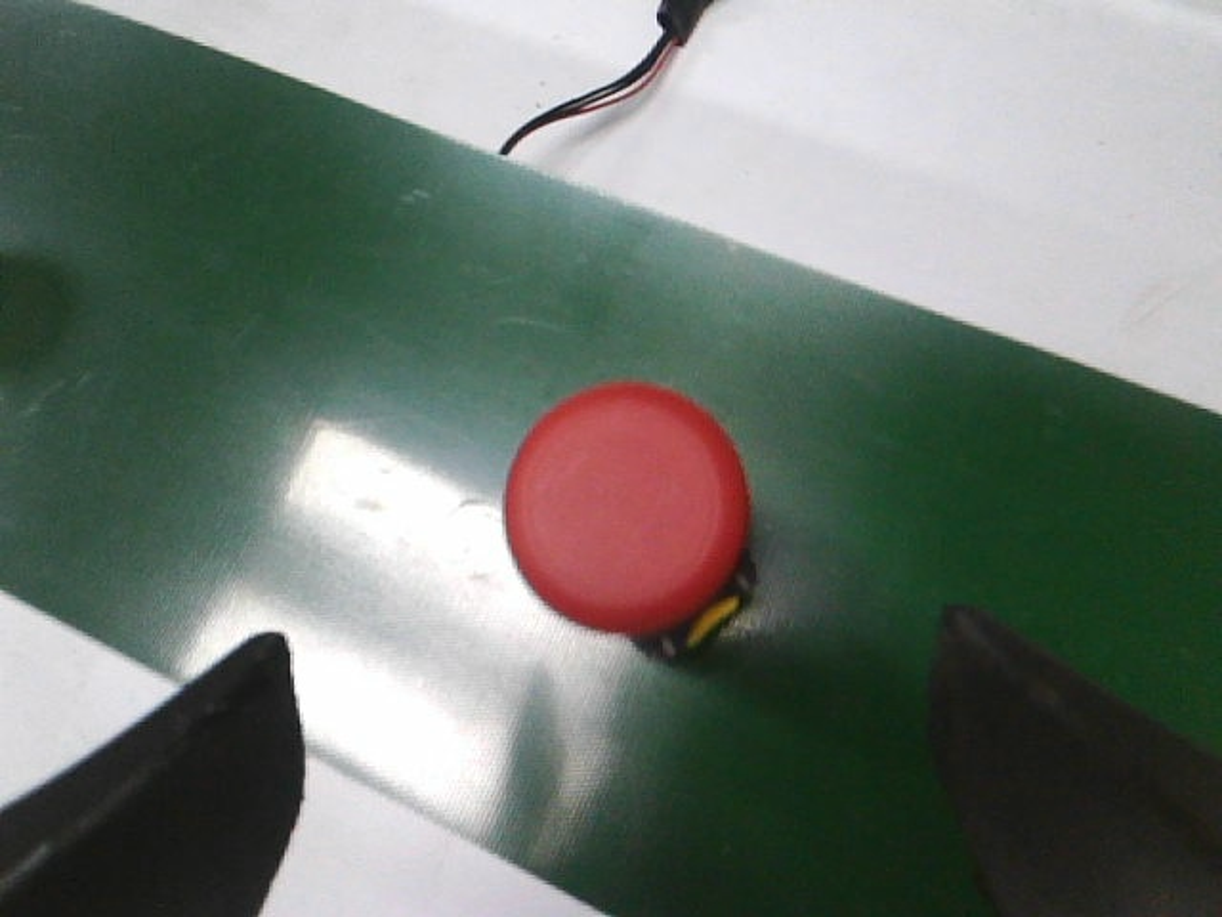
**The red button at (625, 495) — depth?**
Somewhere near 5 inches.

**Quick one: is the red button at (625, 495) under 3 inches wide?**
Yep

